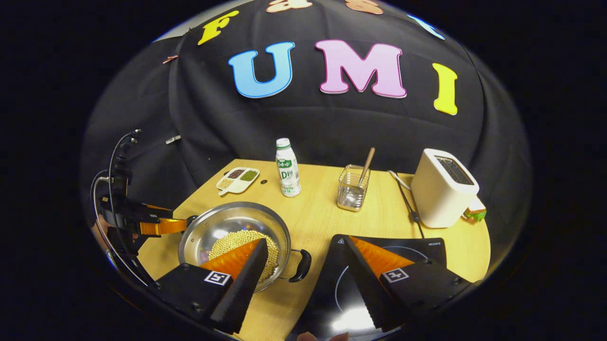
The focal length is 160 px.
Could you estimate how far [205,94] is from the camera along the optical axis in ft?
1.823

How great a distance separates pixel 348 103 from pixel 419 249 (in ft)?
2.040

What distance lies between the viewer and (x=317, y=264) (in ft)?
0.942

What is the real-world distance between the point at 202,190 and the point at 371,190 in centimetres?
71.2

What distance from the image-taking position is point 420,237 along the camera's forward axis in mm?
283

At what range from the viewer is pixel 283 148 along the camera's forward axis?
42.0 cm

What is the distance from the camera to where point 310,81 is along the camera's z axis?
52.4 centimetres

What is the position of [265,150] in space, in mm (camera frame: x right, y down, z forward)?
(-208, -145, 790)

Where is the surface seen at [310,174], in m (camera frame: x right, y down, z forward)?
(0.028, 0.000, 0.630)

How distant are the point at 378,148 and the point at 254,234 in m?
0.644

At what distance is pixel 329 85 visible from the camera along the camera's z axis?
51.9cm

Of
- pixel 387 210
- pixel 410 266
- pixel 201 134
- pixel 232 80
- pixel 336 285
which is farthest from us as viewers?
pixel 201 134

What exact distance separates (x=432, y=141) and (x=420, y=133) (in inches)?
3.47

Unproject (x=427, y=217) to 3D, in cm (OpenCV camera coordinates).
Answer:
(33.2, 13.2, 29.4)

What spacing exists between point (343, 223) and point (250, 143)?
2.106 ft

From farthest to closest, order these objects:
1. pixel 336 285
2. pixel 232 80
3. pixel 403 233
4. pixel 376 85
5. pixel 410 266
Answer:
1. pixel 232 80
2. pixel 376 85
3. pixel 403 233
4. pixel 336 285
5. pixel 410 266

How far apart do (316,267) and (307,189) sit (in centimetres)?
31.5

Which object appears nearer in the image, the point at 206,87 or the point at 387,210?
the point at 387,210

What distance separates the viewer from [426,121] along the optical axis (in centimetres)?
48.9

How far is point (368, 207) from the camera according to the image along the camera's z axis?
42.6 centimetres

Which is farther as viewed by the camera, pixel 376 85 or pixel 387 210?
pixel 376 85

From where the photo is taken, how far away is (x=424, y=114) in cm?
47.2

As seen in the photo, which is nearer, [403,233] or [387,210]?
[403,233]
